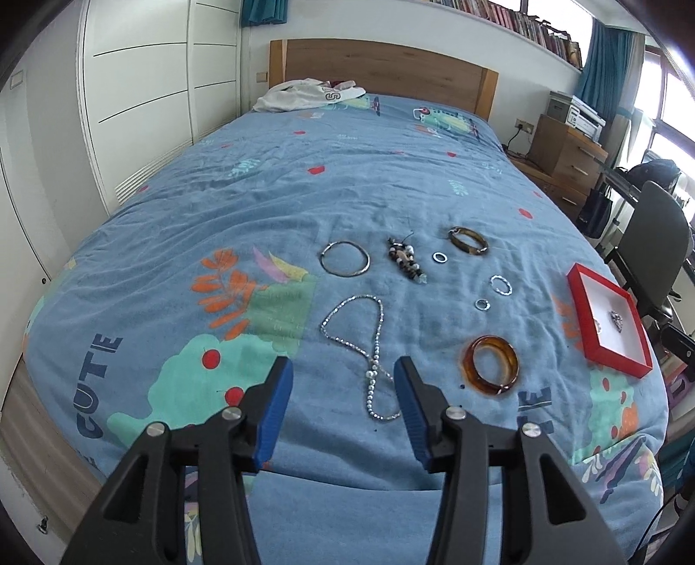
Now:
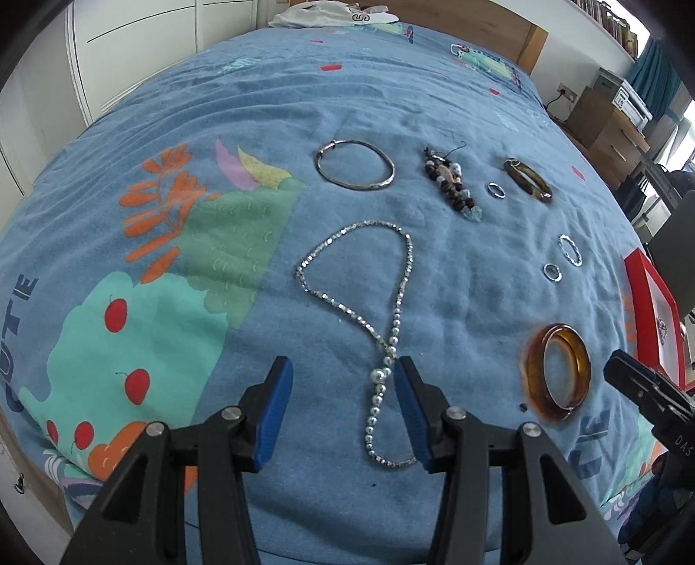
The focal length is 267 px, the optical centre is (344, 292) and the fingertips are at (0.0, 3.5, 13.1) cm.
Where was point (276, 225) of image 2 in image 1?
[305, 303]
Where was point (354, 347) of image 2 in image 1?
[356, 362]
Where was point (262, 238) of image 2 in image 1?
[298, 311]
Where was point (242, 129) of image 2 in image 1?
[268, 238]
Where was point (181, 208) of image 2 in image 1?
[244, 295]
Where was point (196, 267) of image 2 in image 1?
[262, 329]
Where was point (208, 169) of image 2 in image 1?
[253, 268]
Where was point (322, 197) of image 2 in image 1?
[328, 284]
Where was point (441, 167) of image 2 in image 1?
[399, 252]
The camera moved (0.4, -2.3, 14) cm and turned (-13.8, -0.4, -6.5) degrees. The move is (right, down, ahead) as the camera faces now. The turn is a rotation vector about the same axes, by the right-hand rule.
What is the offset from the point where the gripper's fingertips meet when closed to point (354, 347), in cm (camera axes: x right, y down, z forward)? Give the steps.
Same point in image 1: (356, 362)
Lens distortion: small
Corrected for the turn = (356, 362) rotated by (13.8, 0.4, 6.5) degrees = (353, 297)
Parallax in y = 297 − 347 = -50 px
Pixels from centre = 297 − 292 = 5 px
Depth = (focal length × move down − pixels from centre × move ahead) / parallax = (267 × (-2.3) − 5 × 14) / (-50) = (-614.1 − 70) / (-50) = -684.1 / (-50) = 13.7 cm
Right of the camera = (x − centre x) × depth / focal length = (354 − 344) × 13.7 / 267 = 0.5 cm
Down from the camera = (y − centre y) × depth / focal length = (347 − 292) × 13.7 / 267 = 2.8 cm
From the fingertips = (right, down, depth) − fingertips = (0.5, 2.8, 13.7) − (0.0, 3.5, 13.1) = (0.5, -0.7, 0.6) cm
Would closing now pinch that exact spot? maybe
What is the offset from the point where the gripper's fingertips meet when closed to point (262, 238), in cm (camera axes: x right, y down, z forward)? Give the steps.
Same point in image 1: (298, 311)
Lens distortion: too large to triangulate
Depth ≈ 16.5 cm
Right of the camera ≈ -5.3 cm
Down from the camera ≈ -3.5 cm
From the fingertips = (right, down, depth) − fingertips = (-5.3, -3.5, 16.5) − (0.0, 3.5, 13.1) = (-5.3, -7.0, 3.4) cm
Would closing now pinch that exact spot? no
